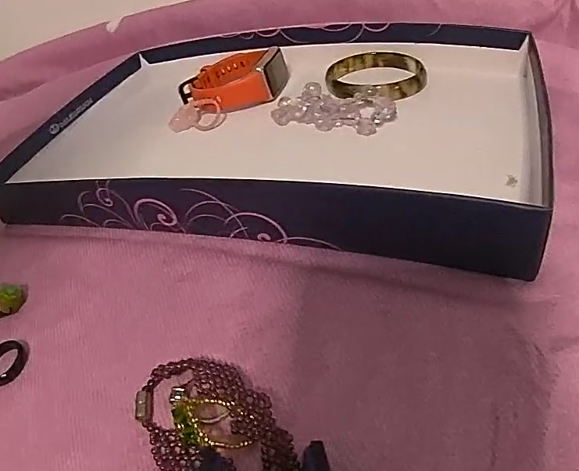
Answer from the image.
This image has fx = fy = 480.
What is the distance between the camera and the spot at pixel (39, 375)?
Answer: 16.4 centimeters
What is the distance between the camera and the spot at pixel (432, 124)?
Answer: 23.6 centimeters
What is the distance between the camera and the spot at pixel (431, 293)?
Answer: 15.6 centimeters
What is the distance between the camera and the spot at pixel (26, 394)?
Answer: 15.8 centimeters
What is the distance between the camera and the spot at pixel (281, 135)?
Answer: 25.5 centimeters
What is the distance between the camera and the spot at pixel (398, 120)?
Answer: 24.5 centimeters
